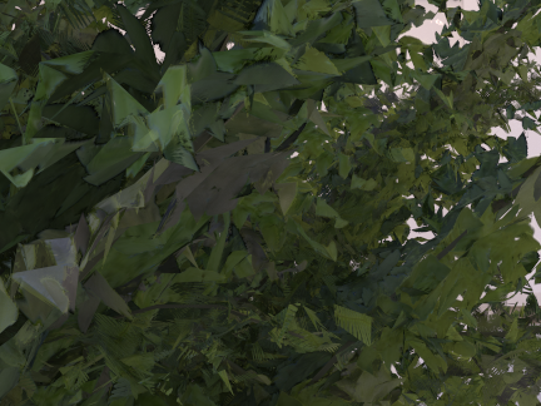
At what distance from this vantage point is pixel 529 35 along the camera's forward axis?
0.85ft

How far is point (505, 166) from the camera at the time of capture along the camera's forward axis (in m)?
0.22

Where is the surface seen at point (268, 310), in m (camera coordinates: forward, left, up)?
(0.23, 0.00, -0.02)

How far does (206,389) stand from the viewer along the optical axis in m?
0.20

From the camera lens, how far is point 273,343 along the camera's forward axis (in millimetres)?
218

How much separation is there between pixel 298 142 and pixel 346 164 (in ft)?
0.03

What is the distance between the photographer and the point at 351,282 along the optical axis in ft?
0.70

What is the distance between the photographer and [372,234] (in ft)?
0.76

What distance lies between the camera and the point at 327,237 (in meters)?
0.23

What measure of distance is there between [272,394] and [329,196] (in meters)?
0.08

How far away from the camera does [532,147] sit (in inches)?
240

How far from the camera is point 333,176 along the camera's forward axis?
279mm

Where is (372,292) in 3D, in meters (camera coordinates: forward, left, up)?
(0.21, -0.02, -0.02)

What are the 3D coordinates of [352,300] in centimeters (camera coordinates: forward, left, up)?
(21, -2, -2)
